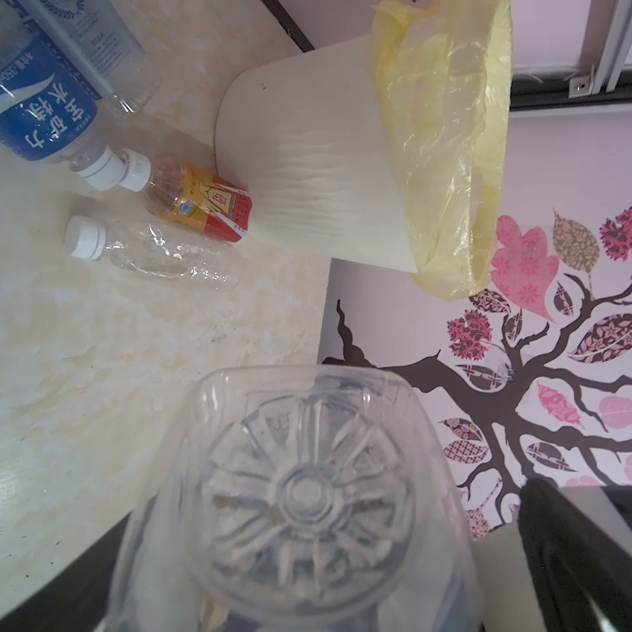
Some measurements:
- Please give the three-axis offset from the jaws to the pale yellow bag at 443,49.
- 7.4 cm right, 12.8 cm up, 26.2 cm forward
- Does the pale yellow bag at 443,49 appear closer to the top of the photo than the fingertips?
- yes
